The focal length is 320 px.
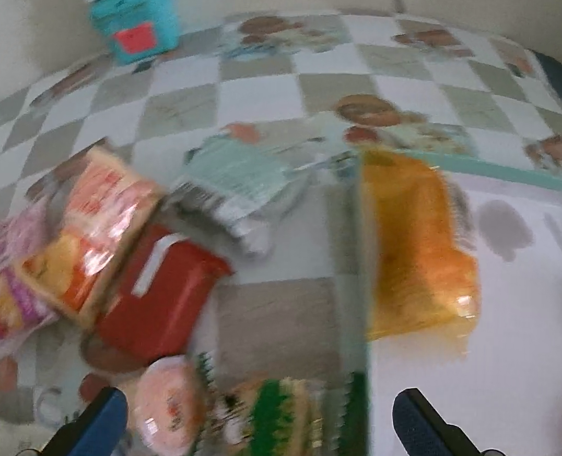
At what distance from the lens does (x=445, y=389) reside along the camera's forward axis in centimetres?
14.2

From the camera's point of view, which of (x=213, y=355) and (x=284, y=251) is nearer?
(x=213, y=355)

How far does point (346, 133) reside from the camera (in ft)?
0.743

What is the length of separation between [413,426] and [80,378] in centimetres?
18.3

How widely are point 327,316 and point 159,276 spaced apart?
9.1 centimetres

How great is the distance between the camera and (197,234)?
192mm

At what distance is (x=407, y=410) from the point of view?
8.3 cm

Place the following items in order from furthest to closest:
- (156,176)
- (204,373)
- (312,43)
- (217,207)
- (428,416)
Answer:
(312,43) → (156,176) → (217,207) → (204,373) → (428,416)

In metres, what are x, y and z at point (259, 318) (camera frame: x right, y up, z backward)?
(-0.011, -0.048, -0.167)

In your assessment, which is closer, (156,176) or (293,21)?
(156,176)

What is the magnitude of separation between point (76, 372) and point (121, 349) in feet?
0.182

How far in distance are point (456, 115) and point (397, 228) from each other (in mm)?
165

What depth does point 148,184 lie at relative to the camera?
0.627ft

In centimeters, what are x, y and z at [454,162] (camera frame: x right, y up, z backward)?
(11.0, 4.7, -18.3)

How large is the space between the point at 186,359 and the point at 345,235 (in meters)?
0.115

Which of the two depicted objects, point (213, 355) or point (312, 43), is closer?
point (213, 355)

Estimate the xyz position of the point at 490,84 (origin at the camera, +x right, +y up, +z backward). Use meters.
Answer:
(0.224, 0.168, -0.269)

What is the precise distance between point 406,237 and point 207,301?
4.37 inches

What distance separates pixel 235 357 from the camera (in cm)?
15.8

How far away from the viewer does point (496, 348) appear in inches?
5.92

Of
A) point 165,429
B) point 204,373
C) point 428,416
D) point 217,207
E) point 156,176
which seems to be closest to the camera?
point 428,416

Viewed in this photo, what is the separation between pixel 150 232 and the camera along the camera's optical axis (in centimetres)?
17.3

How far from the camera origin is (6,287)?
0.144m
